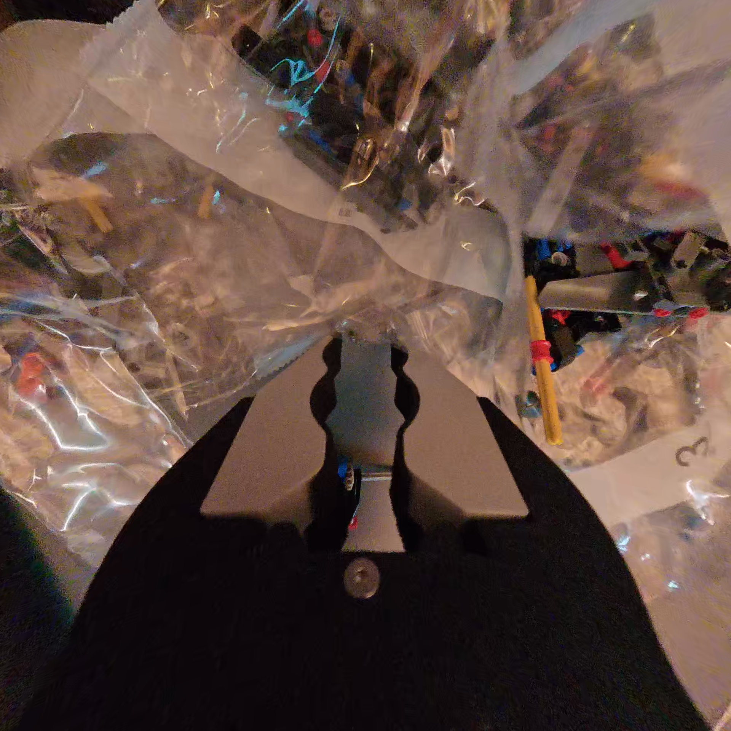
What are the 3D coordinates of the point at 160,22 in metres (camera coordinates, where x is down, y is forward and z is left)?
(-0.123, 0.110, 0.073)

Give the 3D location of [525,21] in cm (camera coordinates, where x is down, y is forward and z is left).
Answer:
(-8.2, 7.3, -3.8)

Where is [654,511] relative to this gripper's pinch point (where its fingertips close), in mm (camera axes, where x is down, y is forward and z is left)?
(99, 25, -167)

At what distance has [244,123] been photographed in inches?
4.84

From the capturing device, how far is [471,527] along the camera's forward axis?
63 millimetres

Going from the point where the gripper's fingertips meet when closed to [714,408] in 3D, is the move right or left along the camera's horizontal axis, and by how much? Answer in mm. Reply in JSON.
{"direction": "right", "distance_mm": 183}

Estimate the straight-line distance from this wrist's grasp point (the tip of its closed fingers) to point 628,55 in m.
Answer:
0.115

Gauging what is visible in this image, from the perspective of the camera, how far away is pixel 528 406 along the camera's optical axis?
0.158 meters

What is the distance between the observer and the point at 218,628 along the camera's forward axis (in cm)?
4.4

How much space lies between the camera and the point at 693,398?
158 millimetres

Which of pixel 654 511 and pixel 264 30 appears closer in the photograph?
pixel 264 30

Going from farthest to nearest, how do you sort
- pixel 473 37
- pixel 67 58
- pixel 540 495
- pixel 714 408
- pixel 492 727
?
pixel 714 408
pixel 67 58
pixel 473 37
pixel 540 495
pixel 492 727

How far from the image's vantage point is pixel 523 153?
0.096 meters

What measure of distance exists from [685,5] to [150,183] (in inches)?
6.47

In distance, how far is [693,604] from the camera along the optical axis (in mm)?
188

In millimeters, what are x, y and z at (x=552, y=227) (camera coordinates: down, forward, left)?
(-50, 110, -67)

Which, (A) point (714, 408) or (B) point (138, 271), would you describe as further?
(A) point (714, 408)

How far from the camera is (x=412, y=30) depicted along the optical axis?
0.326 ft

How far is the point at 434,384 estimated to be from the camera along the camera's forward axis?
0.100 m

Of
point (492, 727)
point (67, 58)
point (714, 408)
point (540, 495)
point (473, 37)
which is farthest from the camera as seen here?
point (714, 408)

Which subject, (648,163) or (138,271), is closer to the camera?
(648,163)

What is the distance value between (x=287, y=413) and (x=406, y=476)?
38 millimetres

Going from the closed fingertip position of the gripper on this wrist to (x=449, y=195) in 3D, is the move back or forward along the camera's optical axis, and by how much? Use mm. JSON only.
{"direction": "back", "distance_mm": 23}

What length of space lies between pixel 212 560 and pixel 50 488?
153 millimetres

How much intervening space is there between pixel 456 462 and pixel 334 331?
0.093 m

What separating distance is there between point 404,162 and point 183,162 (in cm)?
8.8

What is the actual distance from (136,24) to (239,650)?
0.181m
